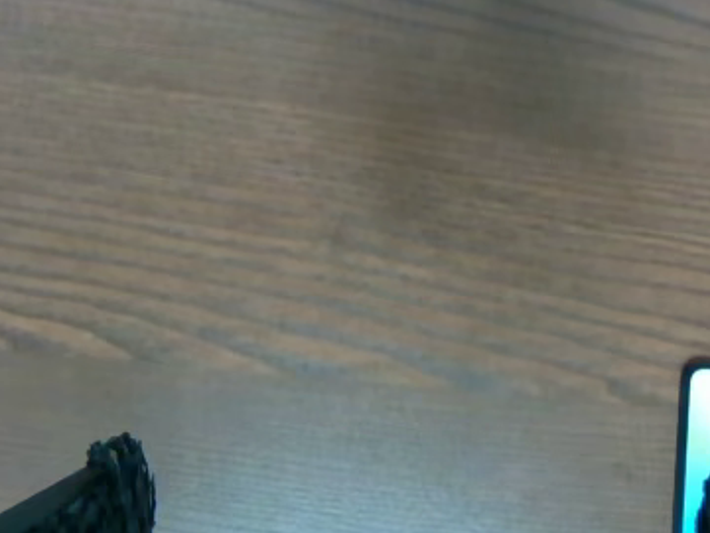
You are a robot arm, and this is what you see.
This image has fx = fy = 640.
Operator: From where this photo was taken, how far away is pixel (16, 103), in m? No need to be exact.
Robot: 0.36 metres
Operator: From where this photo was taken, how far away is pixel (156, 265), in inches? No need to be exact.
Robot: 13 inches
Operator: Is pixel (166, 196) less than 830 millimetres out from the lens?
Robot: yep
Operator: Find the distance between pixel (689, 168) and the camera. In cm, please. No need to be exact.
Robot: 33 centimetres
